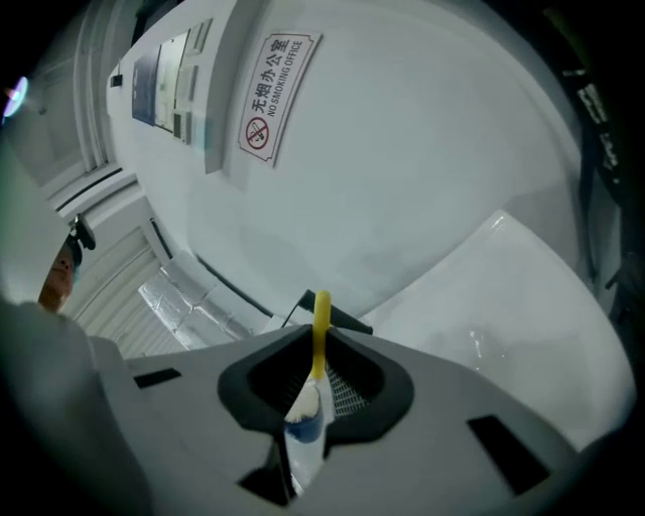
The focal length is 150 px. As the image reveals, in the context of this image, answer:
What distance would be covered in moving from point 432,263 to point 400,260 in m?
0.061

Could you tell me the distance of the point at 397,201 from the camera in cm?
21.9

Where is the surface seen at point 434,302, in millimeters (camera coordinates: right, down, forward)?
(177, 76, 202)

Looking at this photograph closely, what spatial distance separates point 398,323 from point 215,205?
0.595 m

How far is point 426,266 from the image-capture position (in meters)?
0.255

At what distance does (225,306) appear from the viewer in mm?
656

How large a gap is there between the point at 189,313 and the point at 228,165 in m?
0.684

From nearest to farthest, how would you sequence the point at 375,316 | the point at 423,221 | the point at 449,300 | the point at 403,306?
the point at 449,300 → the point at 423,221 → the point at 403,306 → the point at 375,316

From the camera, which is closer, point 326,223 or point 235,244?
point 326,223

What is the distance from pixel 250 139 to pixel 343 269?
35.1cm

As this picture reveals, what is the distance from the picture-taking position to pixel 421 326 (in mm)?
202

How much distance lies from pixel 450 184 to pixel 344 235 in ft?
0.663

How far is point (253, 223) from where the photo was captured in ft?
1.295

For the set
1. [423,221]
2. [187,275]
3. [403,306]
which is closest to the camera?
[423,221]

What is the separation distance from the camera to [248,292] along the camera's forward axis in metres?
0.686

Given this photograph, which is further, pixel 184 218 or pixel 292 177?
pixel 184 218

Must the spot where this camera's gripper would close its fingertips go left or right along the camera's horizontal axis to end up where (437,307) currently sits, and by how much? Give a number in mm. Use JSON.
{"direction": "right", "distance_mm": 182}

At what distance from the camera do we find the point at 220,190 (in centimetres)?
37.8

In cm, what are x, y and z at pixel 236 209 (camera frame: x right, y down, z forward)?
(-24.7, -13.0, 39.3)

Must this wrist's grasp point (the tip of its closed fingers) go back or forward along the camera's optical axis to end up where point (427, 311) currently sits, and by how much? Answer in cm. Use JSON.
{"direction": "forward", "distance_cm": 10.0}

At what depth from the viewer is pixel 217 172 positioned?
34.4cm

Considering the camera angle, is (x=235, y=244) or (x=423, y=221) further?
(x=235, y=244)

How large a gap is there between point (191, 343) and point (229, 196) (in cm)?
65.2

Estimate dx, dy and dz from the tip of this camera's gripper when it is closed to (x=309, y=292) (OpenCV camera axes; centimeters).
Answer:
(-2.0, 2.8, 20.9)

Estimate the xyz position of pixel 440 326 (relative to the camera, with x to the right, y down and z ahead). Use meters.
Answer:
(0.166, 0.100, 0.171)

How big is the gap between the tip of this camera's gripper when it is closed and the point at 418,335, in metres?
0.195

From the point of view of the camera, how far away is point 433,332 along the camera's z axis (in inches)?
6.94
